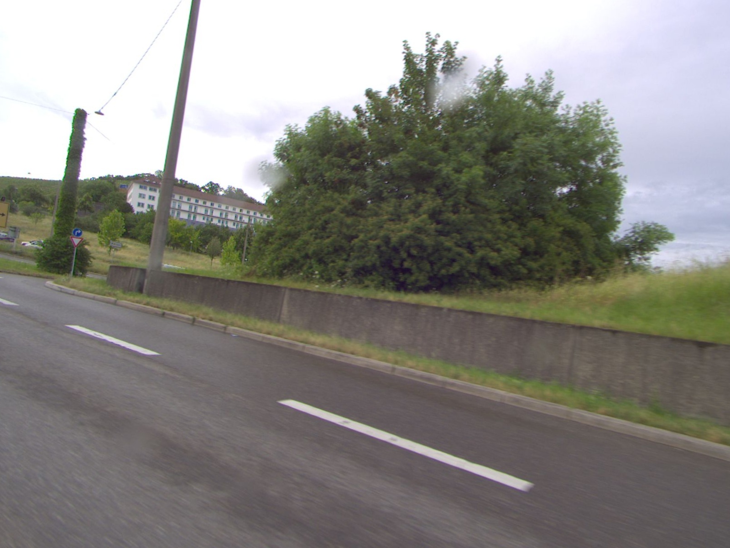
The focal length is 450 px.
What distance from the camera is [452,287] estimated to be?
43.2 ft

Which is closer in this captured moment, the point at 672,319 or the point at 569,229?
the point at 672,319

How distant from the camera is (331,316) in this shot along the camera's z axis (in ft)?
37.4

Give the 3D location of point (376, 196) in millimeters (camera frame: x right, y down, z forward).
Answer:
(381, -2311, 14044)

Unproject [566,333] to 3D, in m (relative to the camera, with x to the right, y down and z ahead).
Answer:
(3.71, 1.05, 8.05)

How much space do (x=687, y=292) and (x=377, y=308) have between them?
713 centimetres

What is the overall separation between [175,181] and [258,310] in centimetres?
723

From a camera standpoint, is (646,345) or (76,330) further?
(76,330)

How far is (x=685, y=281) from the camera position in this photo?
9.89 meters

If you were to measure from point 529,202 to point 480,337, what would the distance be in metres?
7.03

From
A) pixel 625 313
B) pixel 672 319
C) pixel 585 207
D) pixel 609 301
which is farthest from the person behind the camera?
pixel 585 207

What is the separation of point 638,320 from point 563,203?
672 cm

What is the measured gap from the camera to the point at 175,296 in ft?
50.0

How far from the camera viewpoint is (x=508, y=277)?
13.4 m

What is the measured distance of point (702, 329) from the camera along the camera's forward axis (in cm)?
793

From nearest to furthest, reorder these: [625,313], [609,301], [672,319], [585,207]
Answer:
1. [672,319]
2. [625,313]
3. [609,301]
4. [585,207]

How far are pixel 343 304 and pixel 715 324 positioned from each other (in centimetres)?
779

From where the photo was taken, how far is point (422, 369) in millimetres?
8394

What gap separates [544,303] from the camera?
1066cm

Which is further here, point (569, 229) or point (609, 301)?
point (569, 229)

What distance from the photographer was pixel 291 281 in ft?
46.9

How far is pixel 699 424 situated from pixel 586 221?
33.3ft

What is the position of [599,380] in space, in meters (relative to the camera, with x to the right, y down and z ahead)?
(4.10, 1.79, 7.56)
